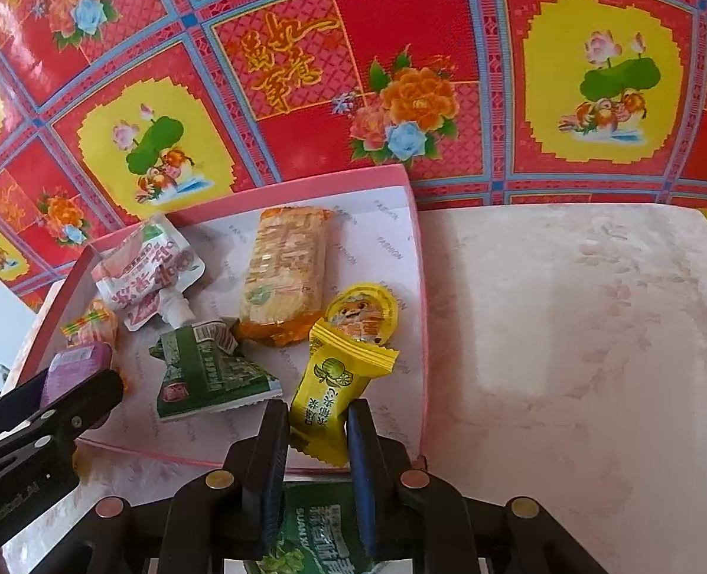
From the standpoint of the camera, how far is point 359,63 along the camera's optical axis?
0.534 feet

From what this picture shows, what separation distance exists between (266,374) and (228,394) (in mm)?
19

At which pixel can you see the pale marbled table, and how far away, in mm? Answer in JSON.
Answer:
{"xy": [585, 333], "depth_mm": 148}

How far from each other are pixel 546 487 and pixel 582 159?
0.188 metres

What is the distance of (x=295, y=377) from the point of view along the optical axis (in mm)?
168

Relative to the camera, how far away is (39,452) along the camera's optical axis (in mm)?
72

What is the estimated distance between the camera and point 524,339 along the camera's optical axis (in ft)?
0.513

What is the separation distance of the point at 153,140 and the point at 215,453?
0.193m

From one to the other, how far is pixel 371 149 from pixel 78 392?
0.652ft

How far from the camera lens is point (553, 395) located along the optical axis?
13.5cm

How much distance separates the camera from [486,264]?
0.189 meters

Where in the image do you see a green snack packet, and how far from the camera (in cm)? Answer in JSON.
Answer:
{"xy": [313, 534], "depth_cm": 8.9}

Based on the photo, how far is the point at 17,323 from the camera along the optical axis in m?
0.456

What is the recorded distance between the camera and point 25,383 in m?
0.136

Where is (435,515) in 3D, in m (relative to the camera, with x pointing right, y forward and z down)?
(0.018, 0.064, 0.047)

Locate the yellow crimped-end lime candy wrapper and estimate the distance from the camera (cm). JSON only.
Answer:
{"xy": [334, 393], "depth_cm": 11.1}

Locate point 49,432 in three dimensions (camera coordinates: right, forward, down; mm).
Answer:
(-112, 91, 52)

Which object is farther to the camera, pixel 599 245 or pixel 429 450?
pixel 599 245

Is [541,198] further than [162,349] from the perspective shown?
Yes

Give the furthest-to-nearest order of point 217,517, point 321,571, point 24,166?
point 24,166 > point 321,571 > point 217,517
